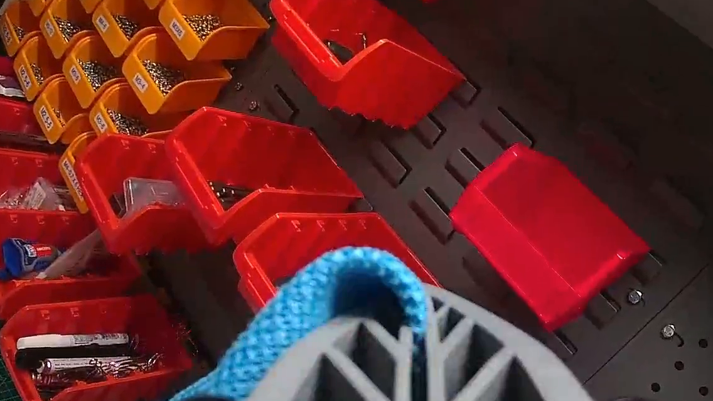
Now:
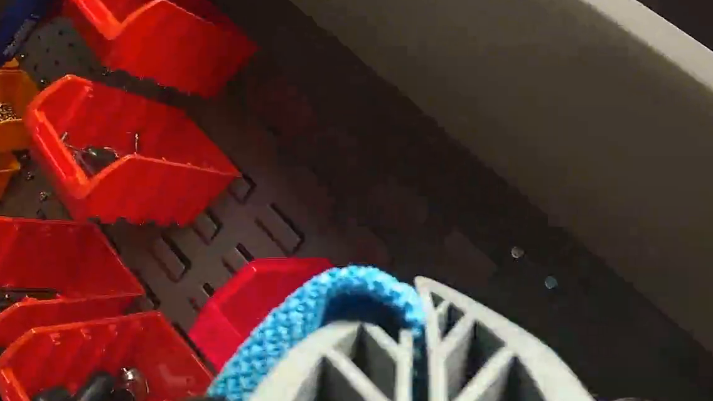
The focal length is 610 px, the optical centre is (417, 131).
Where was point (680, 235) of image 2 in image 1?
out of view
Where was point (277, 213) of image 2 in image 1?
[504, 116]
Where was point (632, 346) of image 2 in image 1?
out of view
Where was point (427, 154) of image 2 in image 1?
[671, 55]
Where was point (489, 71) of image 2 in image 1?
out of view
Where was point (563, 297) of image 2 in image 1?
out of view
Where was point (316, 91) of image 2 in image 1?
out of view
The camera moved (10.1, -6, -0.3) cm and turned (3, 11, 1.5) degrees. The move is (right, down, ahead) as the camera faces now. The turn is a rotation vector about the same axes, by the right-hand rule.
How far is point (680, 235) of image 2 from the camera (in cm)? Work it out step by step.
Match in image 1: out of view, so can't triangulate
Estimated depth ~ 56.4 cm
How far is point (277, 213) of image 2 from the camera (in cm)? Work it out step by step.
Match in image 1: (504, 116)
Lens distortion: small
Corrected for the turn = (504, 116) rotated by (-3, -11, -1.5) degrees = (386, 147)
Parallax in x = 386 - 277 = 109 px
Pixels from centre = 386 - 417 = -31 px
Depth = (focal length * move right - pixels from centre * move ahead) / parallax = (610 * 10.1 - (-31) * (-0.3)) / 109 = (6161 - 9.3) / 109 = 6151.7 / 109 = 56.4 cm
